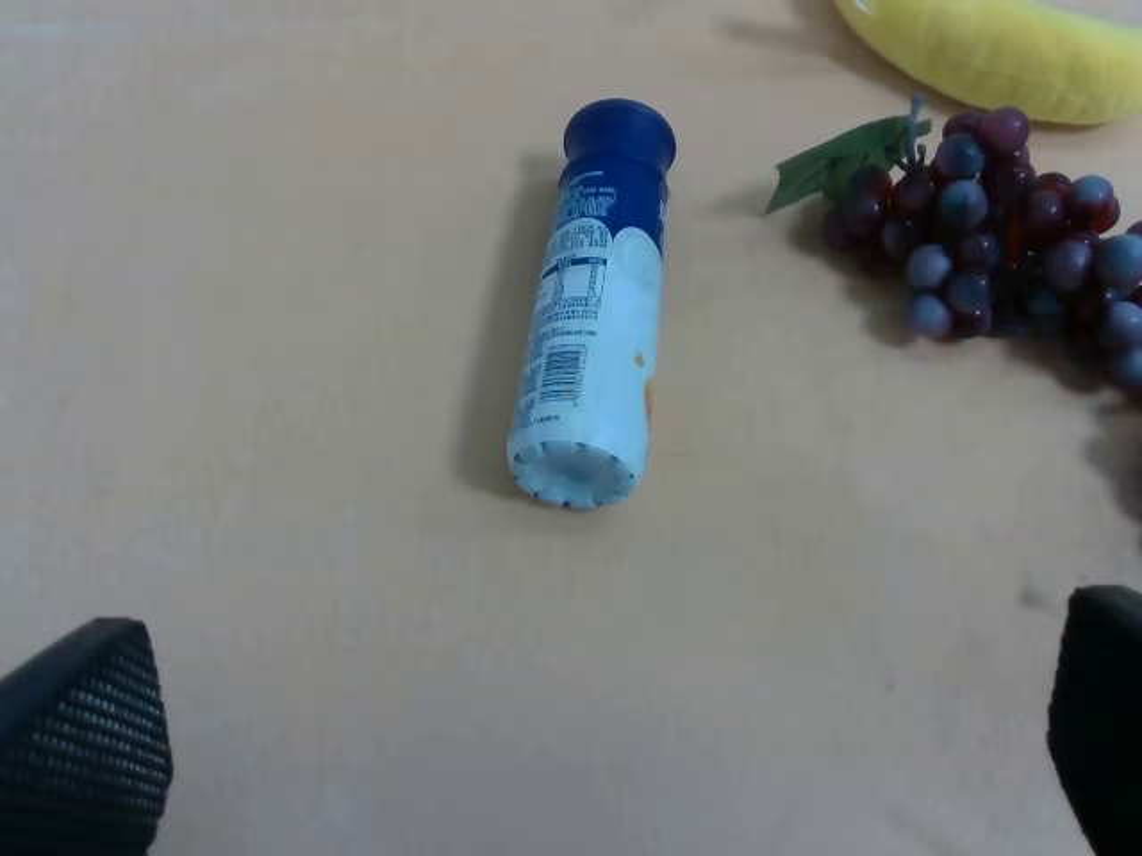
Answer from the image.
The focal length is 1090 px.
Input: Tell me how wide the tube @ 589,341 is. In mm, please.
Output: 48 mm
